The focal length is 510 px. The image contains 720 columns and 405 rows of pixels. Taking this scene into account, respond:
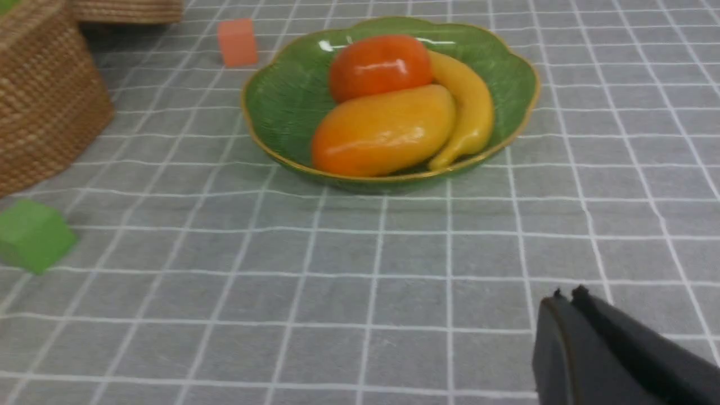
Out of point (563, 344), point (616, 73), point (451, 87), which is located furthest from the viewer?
point (616, 73)

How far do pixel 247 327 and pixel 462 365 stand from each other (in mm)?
131

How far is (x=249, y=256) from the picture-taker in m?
0.359

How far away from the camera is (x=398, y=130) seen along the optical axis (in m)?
0.359

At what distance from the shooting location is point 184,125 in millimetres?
486

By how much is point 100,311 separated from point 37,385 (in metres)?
0.054

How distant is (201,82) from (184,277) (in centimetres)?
27.1

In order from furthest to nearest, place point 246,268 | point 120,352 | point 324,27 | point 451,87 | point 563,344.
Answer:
point 324,27, point 451,87, point 246,268, point 120,352, point 563,344

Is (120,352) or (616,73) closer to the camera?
(120,352)

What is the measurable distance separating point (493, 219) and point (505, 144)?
5.5cm

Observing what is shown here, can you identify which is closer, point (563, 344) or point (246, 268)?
point (563, 344)

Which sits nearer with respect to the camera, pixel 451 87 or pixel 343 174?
pixel 343 174

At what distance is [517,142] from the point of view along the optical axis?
434mm

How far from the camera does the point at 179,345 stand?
30.8 centimetres

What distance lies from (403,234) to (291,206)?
92 mm

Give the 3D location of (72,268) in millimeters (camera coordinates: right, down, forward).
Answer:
(-210, 40, 361)

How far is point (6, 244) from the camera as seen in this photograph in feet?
1.117

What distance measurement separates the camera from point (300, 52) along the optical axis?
503 millimetres

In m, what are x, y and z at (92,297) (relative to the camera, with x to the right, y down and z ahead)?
(-0.185, 0.057, 0.341)

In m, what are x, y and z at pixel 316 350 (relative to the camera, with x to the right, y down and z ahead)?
(-0.032, 0.081, 0.300)

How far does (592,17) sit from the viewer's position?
1.936ft

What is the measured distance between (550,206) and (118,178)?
0.350m

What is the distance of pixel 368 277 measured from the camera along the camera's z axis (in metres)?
0.337
